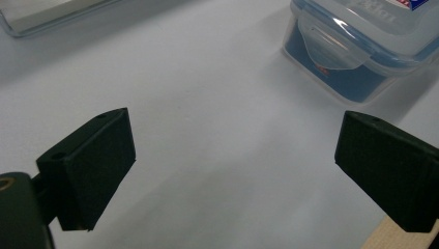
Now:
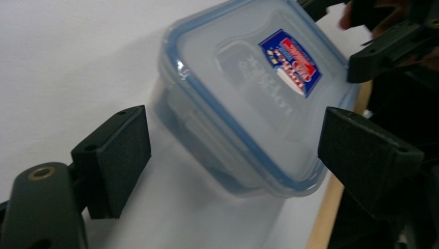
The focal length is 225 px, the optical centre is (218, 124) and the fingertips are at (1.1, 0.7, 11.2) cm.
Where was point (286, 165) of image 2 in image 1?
[393, 46]
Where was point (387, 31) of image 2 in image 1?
out of view
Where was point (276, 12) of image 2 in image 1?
out of view
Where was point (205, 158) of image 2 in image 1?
[318, 71]
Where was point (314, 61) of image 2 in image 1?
out of view
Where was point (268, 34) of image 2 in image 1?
out of view
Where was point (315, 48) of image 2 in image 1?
out of view
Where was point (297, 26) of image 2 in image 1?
out of view
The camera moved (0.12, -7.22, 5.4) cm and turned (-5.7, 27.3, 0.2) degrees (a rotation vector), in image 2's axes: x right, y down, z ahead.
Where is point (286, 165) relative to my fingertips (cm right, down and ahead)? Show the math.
Match in image 1: (393, 46)
Lens distortion: small
Corrected for the turn = (393, 46) rotated by (5.7, -27.3, -0.2) degrees = (263, 38)
Parallax in y = 38 − 165 = -127 px
Pixels from centre = 38 − 124 = -86 px
Depth = (focal length × move down − pixels from centre × move ahead) ÷ parallax = (225 × (-7.22) − (-86) × 5.4) ÷ (-127) = (-1624.5 − (-464.4)) ÷ (-127) = -1160.1 ÷ (-127) = 9.1 cm
Right of the camera = (x − centre x) × depth ÷ focal length = (286 − 218) × 9.1 ÷ 225 = 2.8 cm
Down from the camera = (y − centre y) × depth ÷ focal length = (165 − 124) × 9.1 ÷ 225 = 1.7 cm
Offset = (right, down, depth) − fingertips = (2.8, 1.7, 9.1) − (1.1, 0.7, 11.2) = (1.7, 1.0, -2.1) cm
Between the fingers? yes
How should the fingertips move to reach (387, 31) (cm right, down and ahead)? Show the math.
Match in image 1: out of view, so can't triangulate
Depth by eye ≈ 14.8 cm
Right of the camera ≈ 11.3 cm
Down from the camera ≈ -6.1 cm
Offset = (right, down, depth) − fingertips = (11.3, -6.1, 14.8) − (1.1, 0.7, 11.2) = (10.2, -6.8, 3.6) cm
Between the fingers? no
